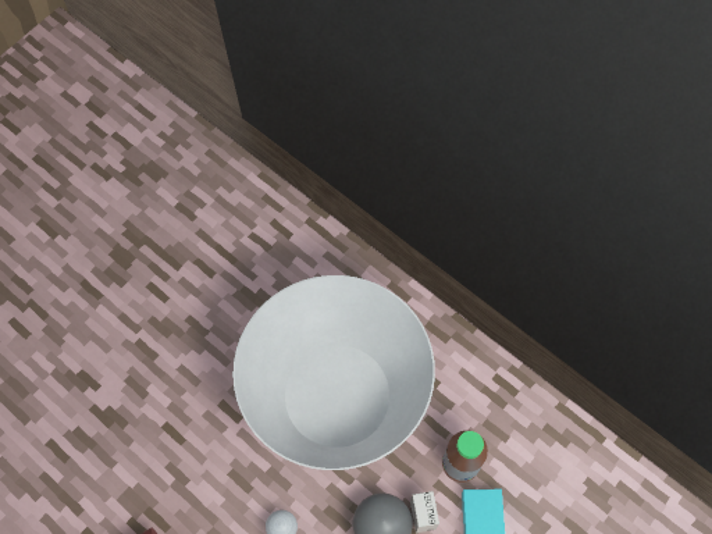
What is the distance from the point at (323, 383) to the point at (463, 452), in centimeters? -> 23.6
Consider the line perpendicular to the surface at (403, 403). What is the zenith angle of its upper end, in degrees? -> 67
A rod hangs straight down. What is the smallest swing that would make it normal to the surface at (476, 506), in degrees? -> 0
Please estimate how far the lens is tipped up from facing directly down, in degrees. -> 23
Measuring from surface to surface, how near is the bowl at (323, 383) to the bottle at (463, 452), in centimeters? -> 4.8
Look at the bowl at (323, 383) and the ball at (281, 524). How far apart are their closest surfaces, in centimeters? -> 7.7
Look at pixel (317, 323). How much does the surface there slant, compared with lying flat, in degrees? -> 66
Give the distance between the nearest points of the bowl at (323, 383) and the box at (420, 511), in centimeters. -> 6.6
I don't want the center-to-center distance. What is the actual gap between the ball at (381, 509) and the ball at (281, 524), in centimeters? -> 7.0
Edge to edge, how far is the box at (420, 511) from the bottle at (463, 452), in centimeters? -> 3.7
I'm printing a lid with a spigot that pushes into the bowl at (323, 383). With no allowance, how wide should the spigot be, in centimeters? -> 23.8
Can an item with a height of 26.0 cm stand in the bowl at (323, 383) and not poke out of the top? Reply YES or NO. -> NO
